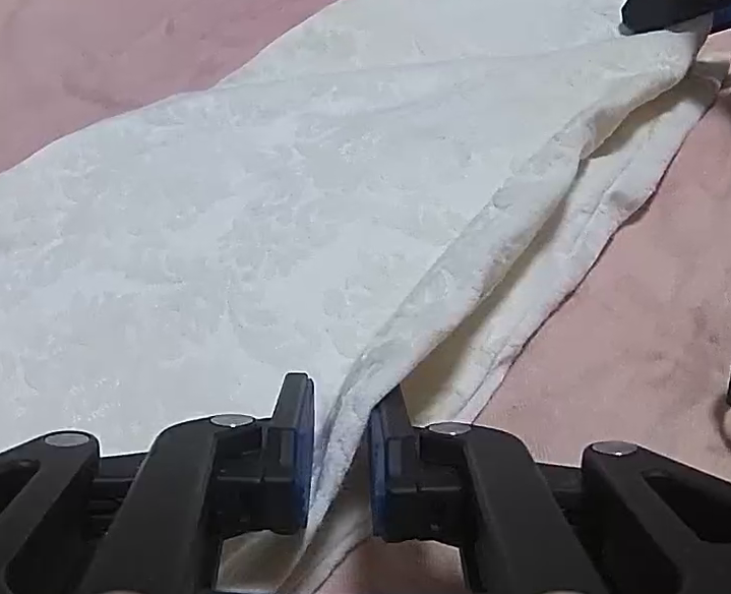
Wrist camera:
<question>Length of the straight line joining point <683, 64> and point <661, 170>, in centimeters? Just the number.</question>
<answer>5.6</answer>
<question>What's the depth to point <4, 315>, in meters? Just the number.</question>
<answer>0.199</answer>
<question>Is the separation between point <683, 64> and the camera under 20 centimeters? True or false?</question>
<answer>False</answer>
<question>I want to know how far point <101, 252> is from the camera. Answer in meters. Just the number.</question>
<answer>0.216</answer>
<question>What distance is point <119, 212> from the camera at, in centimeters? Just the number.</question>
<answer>22.7</answer>
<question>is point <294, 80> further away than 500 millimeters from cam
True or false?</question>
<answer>False</answer>
